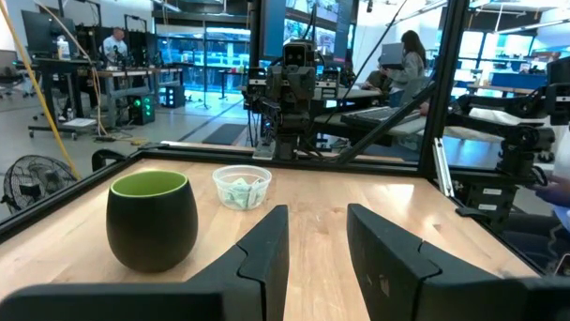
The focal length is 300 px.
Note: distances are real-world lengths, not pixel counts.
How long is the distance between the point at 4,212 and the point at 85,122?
252.6cm

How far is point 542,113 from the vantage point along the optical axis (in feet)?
2.39

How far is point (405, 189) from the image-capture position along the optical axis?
67.6 centimetres

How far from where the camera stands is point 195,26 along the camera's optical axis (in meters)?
5.58

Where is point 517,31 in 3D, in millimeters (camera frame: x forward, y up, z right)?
(4633, 2004, 3619)

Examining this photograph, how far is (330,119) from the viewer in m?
1.15

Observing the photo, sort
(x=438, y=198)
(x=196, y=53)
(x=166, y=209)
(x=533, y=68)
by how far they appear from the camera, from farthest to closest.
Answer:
(x=196, y=53) > (x=533, y=68) > (x=438, y=198) > (x=166, y=209)

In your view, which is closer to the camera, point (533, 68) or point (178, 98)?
point (533, 68)

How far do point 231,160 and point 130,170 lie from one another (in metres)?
0.23

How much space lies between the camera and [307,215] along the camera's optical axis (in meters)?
0.53

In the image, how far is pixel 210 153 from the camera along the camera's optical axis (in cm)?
79.7

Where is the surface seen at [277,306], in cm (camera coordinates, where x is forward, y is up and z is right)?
(7.5, -3.6, -0.2)

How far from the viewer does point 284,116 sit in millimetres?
737

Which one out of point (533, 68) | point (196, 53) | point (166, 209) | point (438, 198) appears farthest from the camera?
point (196, 53)

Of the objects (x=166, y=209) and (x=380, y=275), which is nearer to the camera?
(x=380, y=275)

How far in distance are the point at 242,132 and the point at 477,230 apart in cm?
458.9

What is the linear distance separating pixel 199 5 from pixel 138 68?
1604mm

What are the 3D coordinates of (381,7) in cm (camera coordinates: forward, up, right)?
(490.7, 250.2, 156.7)

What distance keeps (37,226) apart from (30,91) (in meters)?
6.38

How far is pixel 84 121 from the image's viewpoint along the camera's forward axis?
437.0cm

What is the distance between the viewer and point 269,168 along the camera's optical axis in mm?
762

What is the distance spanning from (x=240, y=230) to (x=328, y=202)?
0.646 ft

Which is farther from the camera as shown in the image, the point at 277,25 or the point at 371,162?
the point at 277,25
